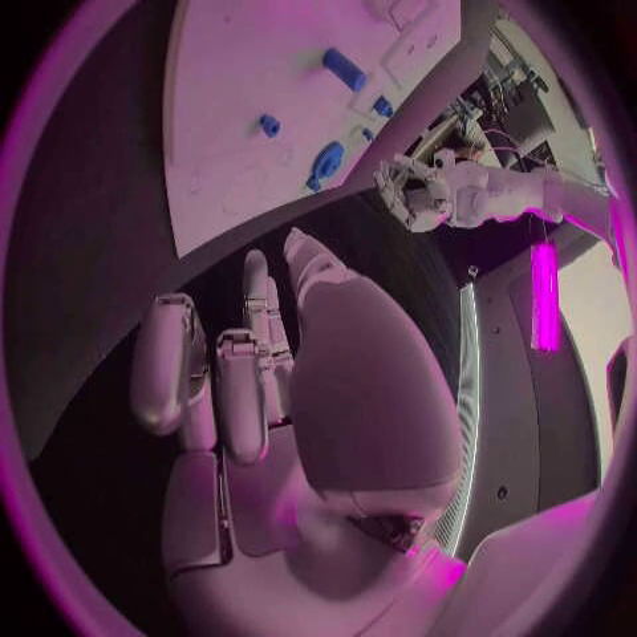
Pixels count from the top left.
Give me the range from the camera to the spot at (324, 136).
Answer: Somewhere near 7.8 inches.
What's the distance to the spot at (198, 202) from the camera position?
Answer: Approximately 5.5 inches.
does the spot at (231, 199) sit closer to the lens than the spot at (242, 154) does
Answer: no
Estimate the camera's range to the spot at (311, 173).
Answer: Its depth is about 10.4 inches.
Depth estimate for the spot at (236, 218), please.
Answer: Somewhere near 8.5 inches.
